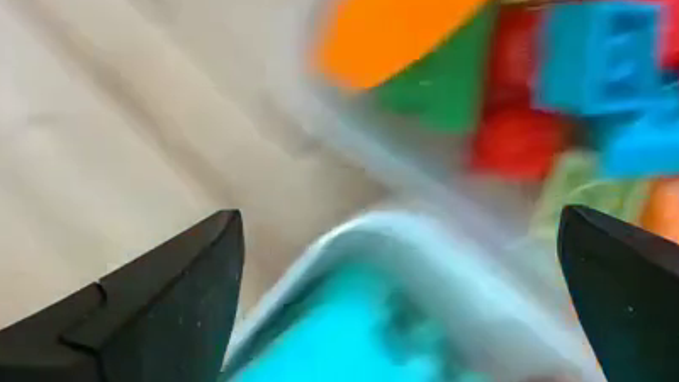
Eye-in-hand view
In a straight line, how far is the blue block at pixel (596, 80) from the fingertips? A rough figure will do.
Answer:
8 cm.
